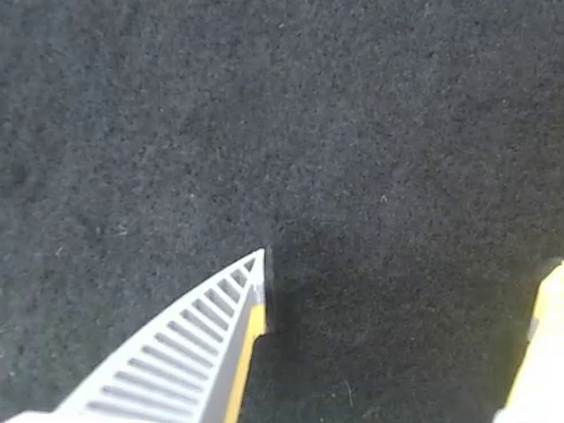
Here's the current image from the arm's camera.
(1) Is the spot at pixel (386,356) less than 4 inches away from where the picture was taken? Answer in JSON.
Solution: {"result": false}
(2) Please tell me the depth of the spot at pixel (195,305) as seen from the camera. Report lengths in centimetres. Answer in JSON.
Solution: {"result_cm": 10.8}
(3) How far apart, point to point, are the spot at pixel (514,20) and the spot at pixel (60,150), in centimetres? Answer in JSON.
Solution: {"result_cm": 13.1}
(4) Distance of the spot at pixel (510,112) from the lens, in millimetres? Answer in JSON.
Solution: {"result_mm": 144}
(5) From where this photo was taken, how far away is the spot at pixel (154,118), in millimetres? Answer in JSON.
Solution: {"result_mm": 139}
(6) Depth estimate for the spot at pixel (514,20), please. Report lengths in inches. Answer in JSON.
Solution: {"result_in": 5.7}
